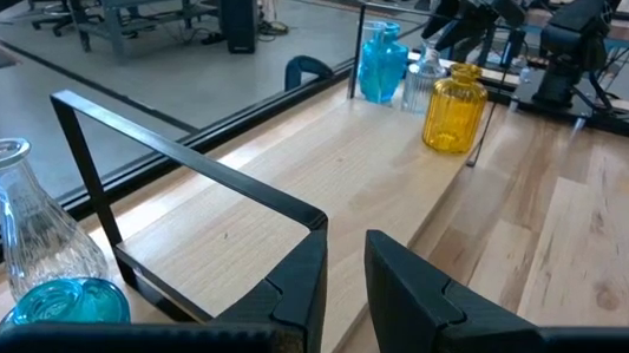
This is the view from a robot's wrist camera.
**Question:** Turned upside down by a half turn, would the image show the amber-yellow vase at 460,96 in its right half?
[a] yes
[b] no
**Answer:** [b]

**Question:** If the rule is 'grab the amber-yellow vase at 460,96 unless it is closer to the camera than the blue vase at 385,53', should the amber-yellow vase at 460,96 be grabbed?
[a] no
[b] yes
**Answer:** [a]

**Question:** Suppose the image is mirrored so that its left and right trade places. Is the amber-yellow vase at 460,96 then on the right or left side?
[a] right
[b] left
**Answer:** [b]

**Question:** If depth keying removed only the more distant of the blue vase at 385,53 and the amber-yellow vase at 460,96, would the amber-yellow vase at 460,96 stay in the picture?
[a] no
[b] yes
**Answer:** [b]

